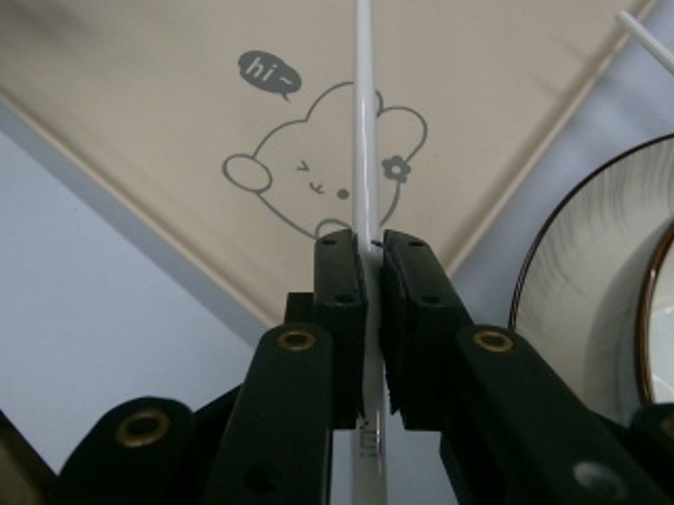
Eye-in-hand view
1. Say the depth of the tray at [93, 95]. [cm] Just the number.
19.6
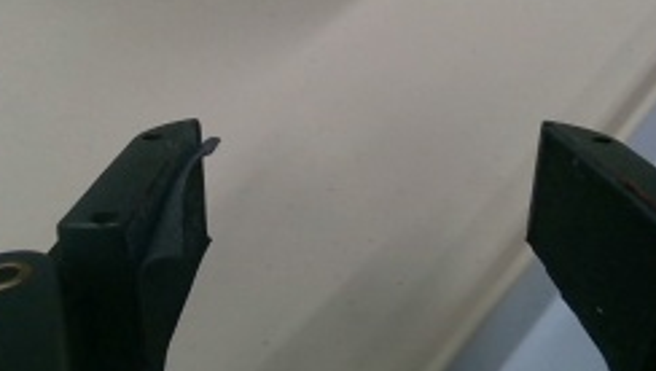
2. Say the depth of point [133, 33]. [cm] Just the number.
19.7
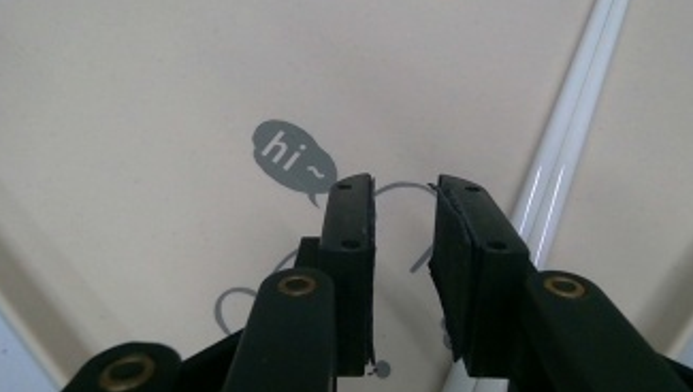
3. Say the depth of the chopsticks at [595, 60]. [cm] Just the number.
15.3
